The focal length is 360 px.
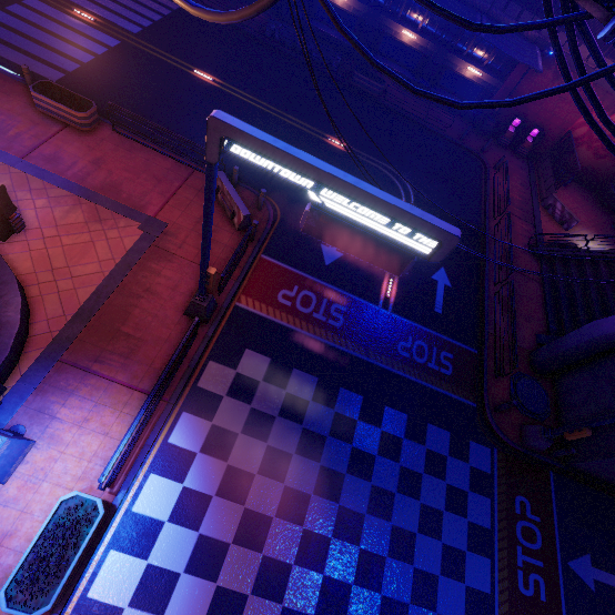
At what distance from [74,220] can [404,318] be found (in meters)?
13.1

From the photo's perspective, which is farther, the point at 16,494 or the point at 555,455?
the point at 555,455

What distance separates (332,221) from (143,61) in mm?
18039

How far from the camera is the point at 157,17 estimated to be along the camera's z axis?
2144cm

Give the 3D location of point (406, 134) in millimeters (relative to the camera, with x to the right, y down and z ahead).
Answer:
(6554, -11275, 23278)

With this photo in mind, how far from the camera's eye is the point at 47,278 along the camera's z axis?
11.7 m

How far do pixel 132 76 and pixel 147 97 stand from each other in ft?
5.28

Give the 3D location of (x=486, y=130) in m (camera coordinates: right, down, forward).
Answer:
(13.24, -13.00, 25.88)

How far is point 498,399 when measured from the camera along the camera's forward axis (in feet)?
46.9

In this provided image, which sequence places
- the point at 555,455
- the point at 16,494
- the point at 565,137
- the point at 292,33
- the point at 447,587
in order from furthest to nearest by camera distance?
the point at 565,137
the point at 292,33
the point at 555,455
the point at 447,587
the point at 16,494

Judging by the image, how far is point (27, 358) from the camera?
408 inches

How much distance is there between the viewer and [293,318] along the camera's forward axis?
13.7 metres

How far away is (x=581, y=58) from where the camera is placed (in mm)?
6112

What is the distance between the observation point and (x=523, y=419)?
557 inches

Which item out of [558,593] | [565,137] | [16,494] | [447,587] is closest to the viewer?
[16,494]

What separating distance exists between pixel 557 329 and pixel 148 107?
22.7m

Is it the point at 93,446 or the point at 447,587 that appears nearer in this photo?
the point at 93,446

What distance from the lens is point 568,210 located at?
22.4m

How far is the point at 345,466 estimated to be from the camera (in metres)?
11.4

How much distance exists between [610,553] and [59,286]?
70.2 feet

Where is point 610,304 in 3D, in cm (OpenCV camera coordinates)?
(1535, -13, 1728)

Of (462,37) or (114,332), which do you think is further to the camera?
(462,37)

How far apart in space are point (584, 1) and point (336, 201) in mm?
4642
